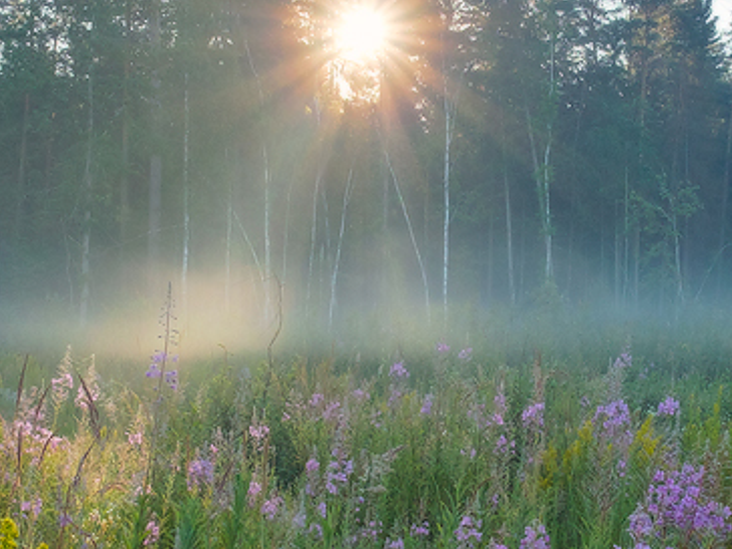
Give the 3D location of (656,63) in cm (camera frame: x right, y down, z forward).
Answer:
(1278, -907, 4613)

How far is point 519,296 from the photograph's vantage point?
3606 centimetres

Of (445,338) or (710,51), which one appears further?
(710,51)

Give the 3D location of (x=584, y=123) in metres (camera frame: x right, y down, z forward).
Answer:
(9.22, -6.18, 44.08)

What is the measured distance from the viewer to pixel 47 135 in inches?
1612

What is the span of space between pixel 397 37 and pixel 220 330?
19.6 meters

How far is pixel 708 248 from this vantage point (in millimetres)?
48226

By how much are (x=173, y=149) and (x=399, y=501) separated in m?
27.1

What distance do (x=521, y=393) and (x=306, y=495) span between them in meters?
3.49

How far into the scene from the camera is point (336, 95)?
36.3 m

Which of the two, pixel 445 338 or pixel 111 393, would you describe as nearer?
pixel 111 393

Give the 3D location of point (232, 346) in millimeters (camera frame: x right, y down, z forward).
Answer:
(-1843, 1049, 14647)

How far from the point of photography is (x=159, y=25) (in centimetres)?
3119

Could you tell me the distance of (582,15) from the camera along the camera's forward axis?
148ft

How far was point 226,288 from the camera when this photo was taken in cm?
3365

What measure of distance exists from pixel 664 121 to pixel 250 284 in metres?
22.4

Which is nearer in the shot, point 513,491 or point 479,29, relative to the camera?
point 513,491

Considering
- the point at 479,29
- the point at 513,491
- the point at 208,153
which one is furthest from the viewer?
the point at 479,29

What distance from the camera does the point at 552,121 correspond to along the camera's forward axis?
123ft

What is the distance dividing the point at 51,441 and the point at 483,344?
9477mm

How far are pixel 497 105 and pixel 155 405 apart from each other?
3635 centimetres

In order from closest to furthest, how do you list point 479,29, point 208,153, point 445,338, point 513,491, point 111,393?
point 513,491 < point 111,393 < point 445,338 < point 208,153 < point 479,29

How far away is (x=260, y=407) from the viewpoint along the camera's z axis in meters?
6.52
